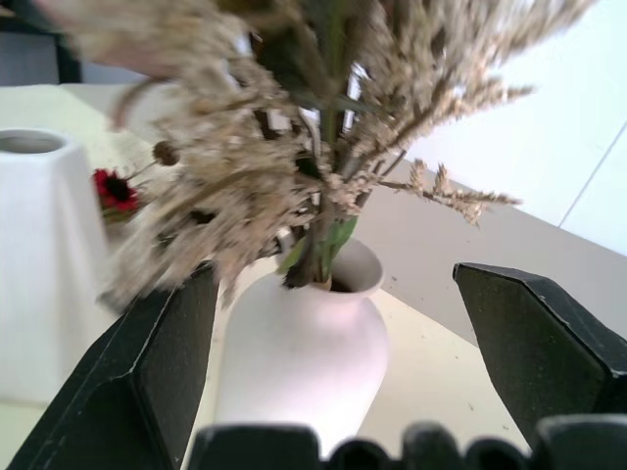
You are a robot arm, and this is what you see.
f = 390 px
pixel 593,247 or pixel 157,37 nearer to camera Pixel 157,37
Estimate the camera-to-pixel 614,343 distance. 2.5 inches
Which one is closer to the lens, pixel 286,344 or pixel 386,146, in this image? Pixel 386,146
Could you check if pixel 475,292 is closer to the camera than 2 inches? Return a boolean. False
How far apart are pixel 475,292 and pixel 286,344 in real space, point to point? 3.5 inches
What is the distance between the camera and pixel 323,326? 6.4 inches
